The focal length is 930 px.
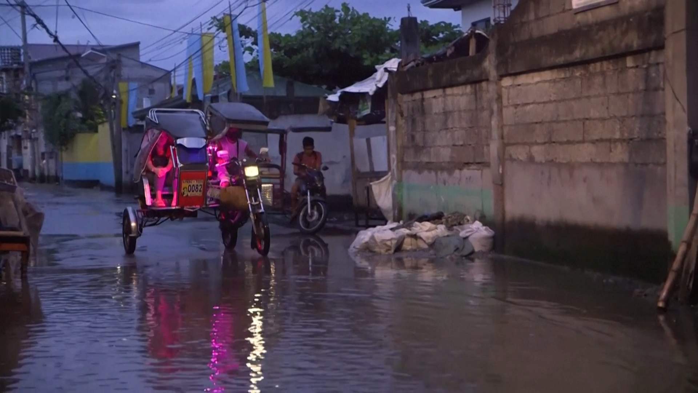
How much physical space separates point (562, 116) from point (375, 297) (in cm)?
345

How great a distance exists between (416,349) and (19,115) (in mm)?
39063

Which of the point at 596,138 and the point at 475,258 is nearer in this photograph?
the point at 596,138

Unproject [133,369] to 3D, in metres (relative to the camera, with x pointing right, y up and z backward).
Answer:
(-1.49, -1.20, -6.43)

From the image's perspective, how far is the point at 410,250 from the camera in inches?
516

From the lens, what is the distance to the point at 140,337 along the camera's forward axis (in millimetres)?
7531

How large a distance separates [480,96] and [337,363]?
23.8 feet

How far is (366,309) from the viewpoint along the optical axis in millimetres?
8625

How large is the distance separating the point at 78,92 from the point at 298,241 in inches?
1572

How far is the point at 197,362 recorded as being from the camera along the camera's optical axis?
6605mm

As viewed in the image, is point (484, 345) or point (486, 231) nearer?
point (484, 345)

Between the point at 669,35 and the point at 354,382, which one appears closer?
the point at 354,382

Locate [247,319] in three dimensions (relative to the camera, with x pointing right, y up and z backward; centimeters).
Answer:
(-90, -109, -821)

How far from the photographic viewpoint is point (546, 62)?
1117cm

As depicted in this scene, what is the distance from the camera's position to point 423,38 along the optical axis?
30.7 m

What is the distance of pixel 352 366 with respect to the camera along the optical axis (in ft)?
21.2

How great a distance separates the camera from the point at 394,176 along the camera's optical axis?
52.0 ft

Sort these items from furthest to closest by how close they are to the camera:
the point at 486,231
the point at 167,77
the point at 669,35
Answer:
the point at 167,77, the point at 486,231, the point at 669,35

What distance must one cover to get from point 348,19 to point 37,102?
32.5 meters

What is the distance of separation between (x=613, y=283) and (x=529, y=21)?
12.1 ft

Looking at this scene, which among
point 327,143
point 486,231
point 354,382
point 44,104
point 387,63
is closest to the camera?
point 354,382

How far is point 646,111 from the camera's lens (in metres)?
9.42

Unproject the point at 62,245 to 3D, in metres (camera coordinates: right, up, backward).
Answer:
(-4.66, -0.79, -15.08)
